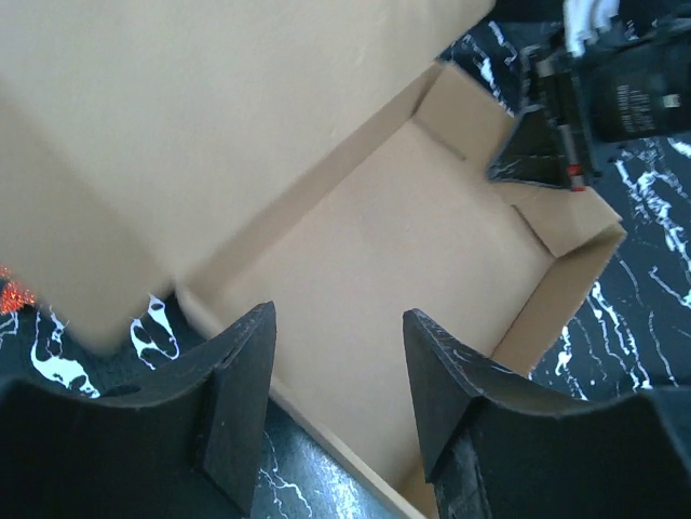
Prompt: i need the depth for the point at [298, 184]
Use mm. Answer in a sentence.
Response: The scene depth at the point at [298, 184] is 281 mm.

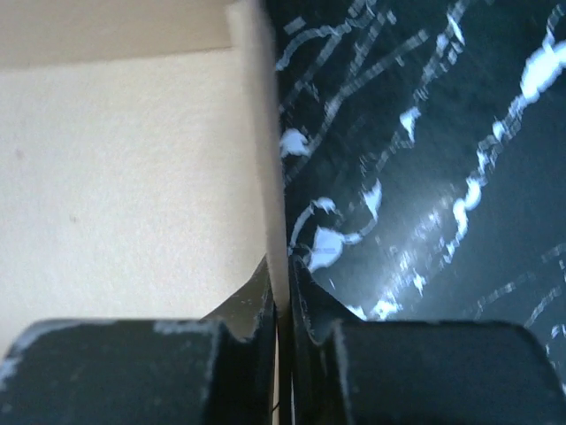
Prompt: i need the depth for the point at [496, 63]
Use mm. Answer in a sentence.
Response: The scene depth at the point at [496, 63] is 128 mm.

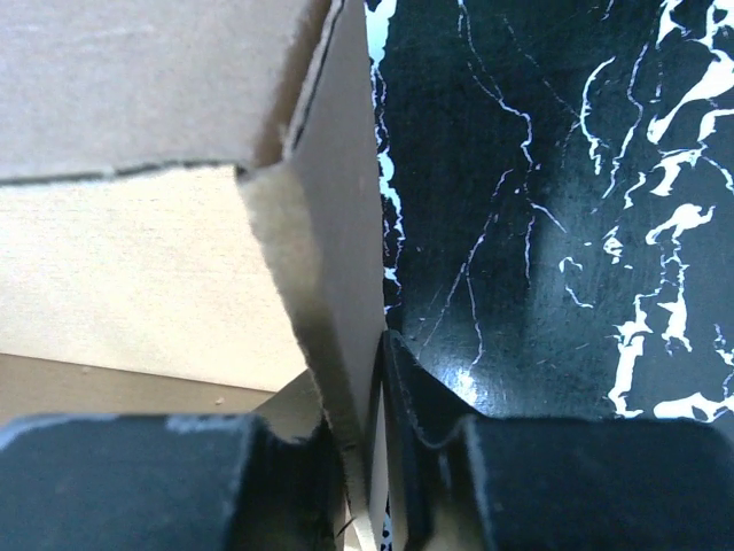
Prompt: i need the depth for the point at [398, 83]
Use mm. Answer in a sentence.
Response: The scene depth at the point at [398, 83] is 176 mm.

